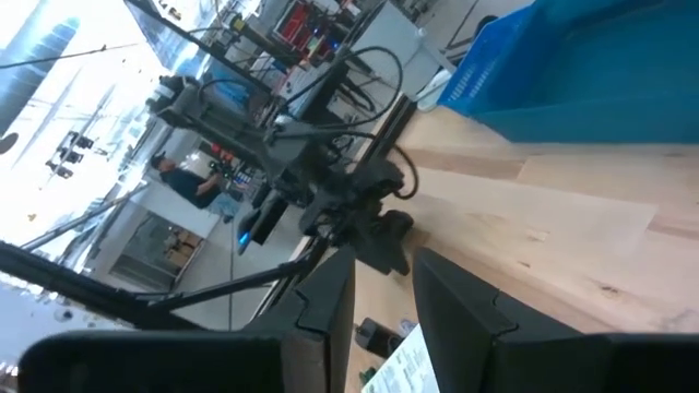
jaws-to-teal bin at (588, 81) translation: right: 25.2 cm, up: 4.0 cm and forward: 31.5 cm
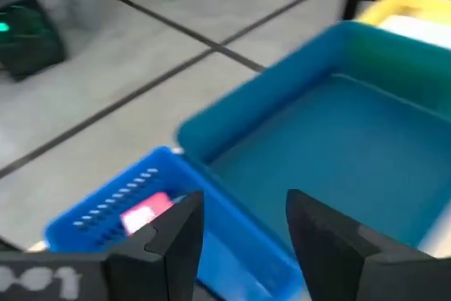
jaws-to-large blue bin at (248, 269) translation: right: 1.0 cm, down: 10.1 cm and forward: 7.3 cm
